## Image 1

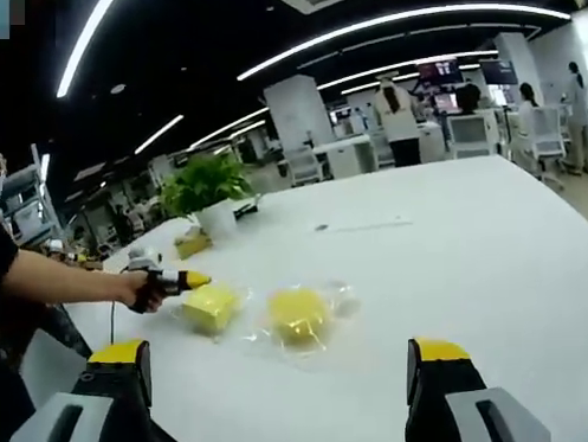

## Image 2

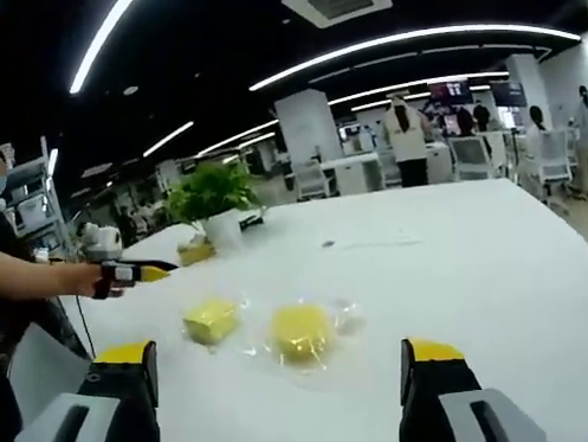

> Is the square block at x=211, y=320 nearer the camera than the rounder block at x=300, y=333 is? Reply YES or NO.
NO
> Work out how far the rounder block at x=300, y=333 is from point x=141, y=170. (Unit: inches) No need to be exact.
222 in
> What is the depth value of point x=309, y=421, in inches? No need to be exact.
8 in
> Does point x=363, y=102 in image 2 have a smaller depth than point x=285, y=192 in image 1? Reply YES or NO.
NO
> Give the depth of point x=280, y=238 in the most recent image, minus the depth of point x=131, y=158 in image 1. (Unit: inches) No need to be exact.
-151 in
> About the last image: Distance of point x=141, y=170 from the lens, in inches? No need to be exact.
184 in
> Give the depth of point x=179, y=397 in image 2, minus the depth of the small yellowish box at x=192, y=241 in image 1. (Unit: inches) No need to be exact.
-22 in
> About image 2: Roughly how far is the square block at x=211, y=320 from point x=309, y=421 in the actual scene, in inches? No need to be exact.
9 in
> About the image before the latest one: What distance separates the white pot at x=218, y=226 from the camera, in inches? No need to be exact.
35 in
